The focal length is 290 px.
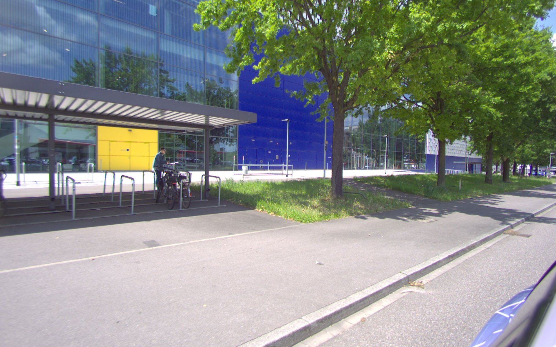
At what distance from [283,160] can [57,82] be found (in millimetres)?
26212

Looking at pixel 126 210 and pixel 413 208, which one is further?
pixel 413 208

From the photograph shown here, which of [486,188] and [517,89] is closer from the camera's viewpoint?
[517,89]

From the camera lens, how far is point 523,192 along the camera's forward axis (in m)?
19.1

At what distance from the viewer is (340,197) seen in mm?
11073

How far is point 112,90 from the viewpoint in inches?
230

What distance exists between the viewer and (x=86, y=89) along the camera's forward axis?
5.55 meters

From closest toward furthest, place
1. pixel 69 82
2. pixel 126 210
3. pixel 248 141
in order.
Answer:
pixel 69 82 < pixel 126 210 < pixel 248 141

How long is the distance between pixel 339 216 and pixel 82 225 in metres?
6.03

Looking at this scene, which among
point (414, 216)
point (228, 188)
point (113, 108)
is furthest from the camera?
point (228, 188)

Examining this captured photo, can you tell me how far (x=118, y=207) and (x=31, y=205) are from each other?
218 cm

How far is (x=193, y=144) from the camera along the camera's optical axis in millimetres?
40304

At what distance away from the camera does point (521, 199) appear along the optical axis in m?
15.0

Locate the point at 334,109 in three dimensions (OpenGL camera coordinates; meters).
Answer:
(2.38, 2.30, -11.30)

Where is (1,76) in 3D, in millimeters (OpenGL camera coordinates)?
(-4495, 1488, -4740)

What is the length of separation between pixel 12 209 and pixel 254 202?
6.04 meters

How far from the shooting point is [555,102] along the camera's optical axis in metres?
20.9

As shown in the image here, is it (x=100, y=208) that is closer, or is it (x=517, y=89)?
(x=100, y=208)

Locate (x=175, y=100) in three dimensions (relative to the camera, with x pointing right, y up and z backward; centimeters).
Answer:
(-229, 157, -670)

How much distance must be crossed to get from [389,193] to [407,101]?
6.42m

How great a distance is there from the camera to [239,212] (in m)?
7.74

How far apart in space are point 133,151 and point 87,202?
562 inches

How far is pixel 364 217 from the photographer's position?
26.1 ft
